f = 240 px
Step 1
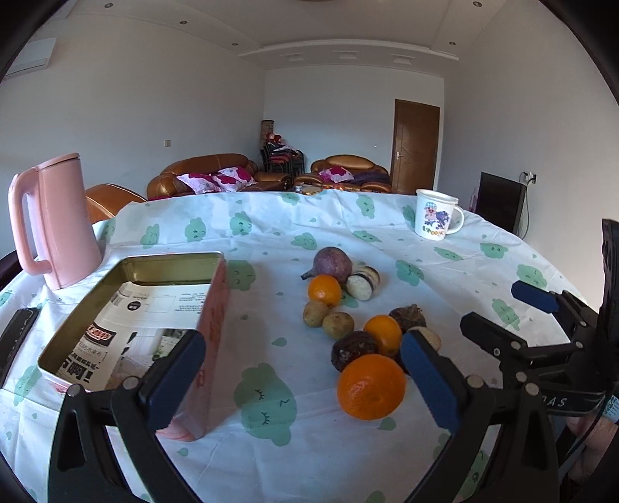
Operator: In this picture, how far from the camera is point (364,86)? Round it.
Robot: About 336 centimeters.
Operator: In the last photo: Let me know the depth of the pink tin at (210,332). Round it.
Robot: About 18 centimeters.
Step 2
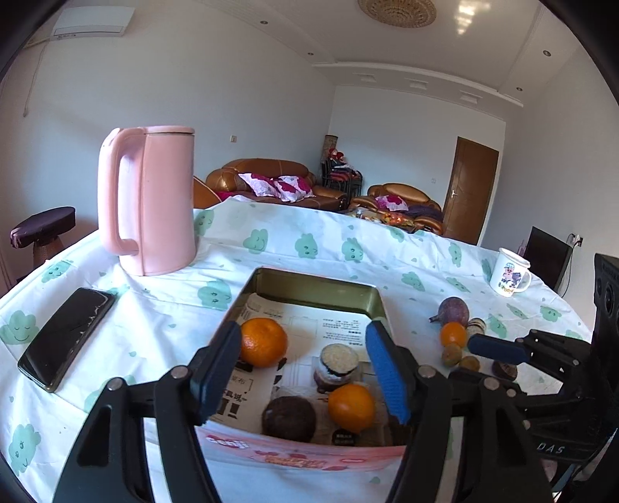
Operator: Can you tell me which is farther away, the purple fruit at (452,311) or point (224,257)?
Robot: Point (224,257).
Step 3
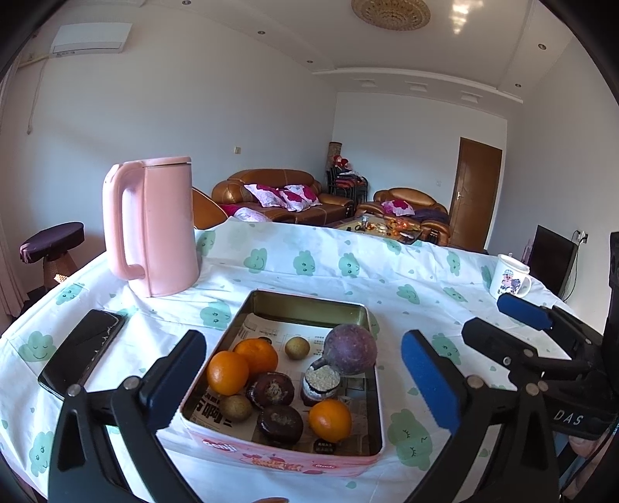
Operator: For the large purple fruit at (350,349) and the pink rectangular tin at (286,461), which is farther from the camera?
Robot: The large purple fruit.
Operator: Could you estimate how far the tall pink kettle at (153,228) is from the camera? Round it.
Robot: About 29 centimeters.
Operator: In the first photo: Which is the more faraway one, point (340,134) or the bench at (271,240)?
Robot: Point (340,134).
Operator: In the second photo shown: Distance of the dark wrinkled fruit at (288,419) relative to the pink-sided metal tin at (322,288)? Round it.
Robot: About 17 centimeters.
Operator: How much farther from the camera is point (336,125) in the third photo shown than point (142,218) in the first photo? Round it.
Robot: 393 centimeters.
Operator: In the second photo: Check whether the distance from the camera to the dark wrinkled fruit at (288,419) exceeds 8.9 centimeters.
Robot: Yes.
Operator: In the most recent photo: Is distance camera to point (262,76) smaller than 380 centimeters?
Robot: Yes.
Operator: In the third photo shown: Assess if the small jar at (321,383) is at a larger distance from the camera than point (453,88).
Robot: No.
